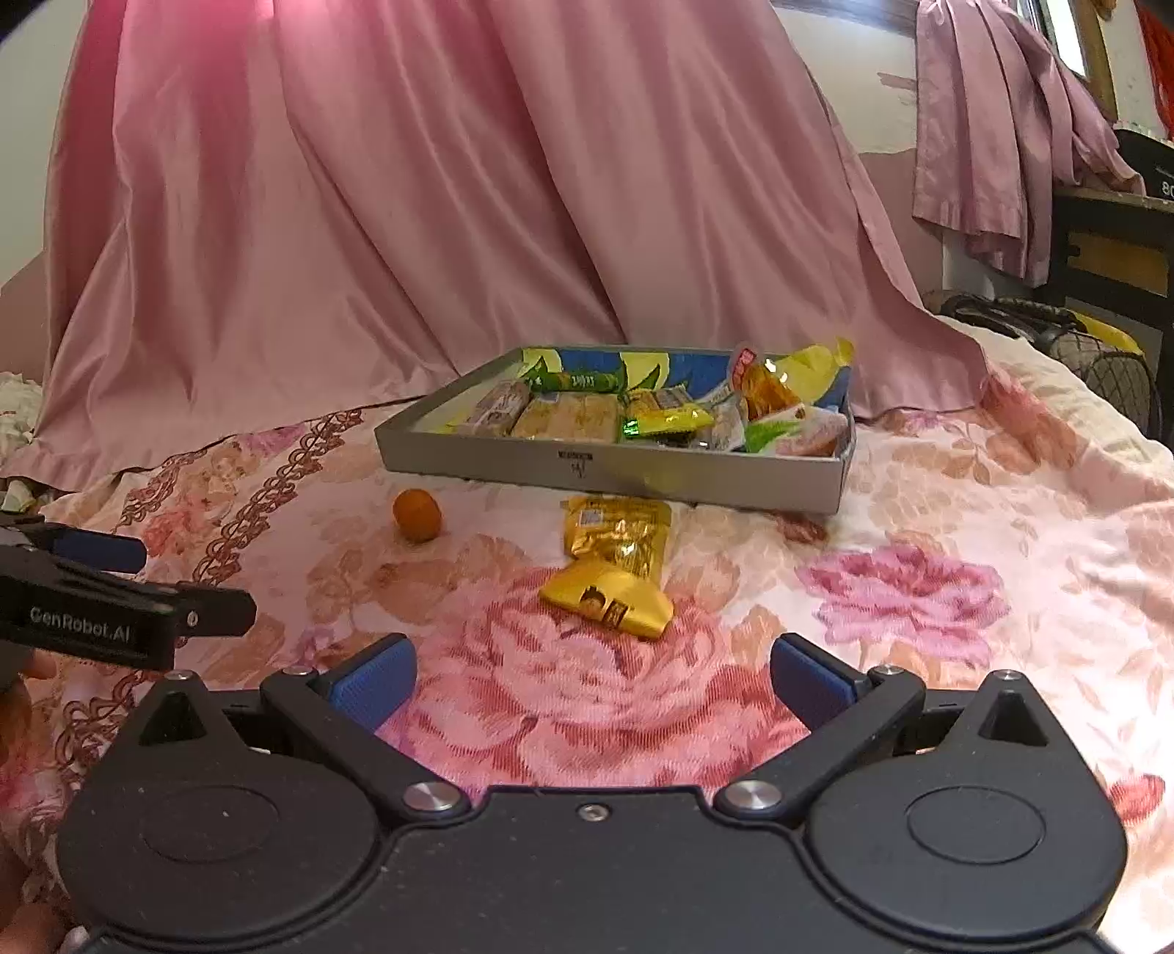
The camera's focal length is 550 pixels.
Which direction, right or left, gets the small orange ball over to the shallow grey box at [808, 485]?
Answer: right
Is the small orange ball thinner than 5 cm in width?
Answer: yes
